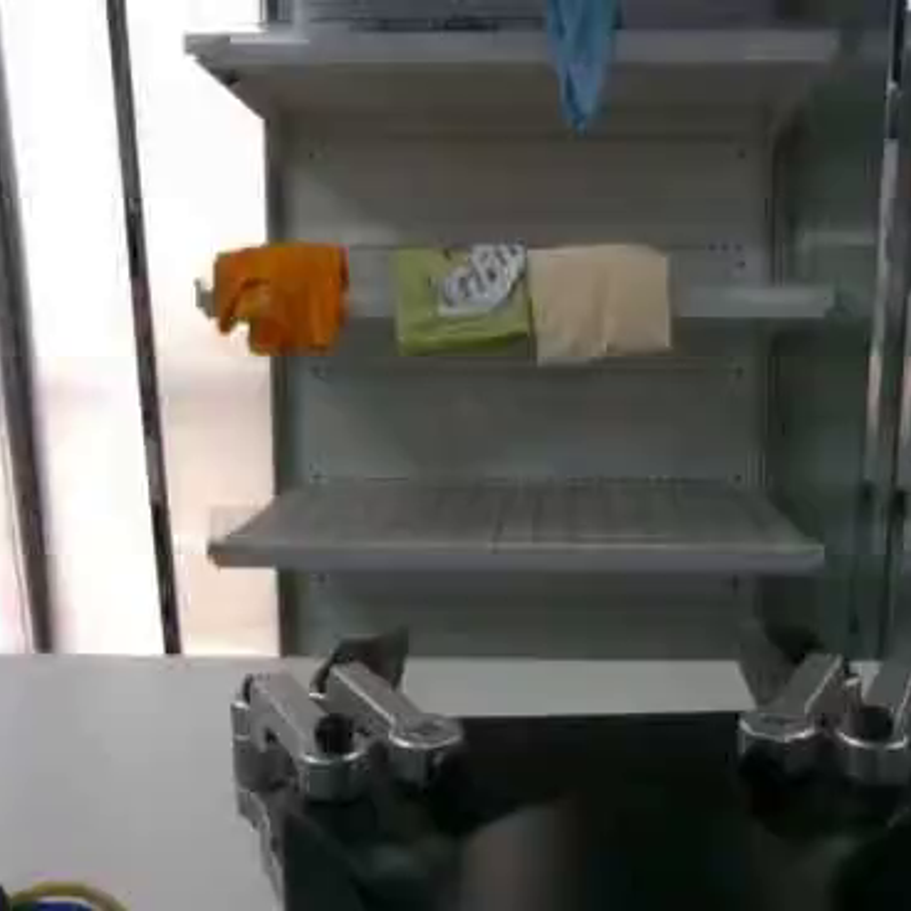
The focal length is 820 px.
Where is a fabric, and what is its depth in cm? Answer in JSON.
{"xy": [600, 285], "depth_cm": 112.7}
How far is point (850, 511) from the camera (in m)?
1.115
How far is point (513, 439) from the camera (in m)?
1.542
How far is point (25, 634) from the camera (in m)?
1.914
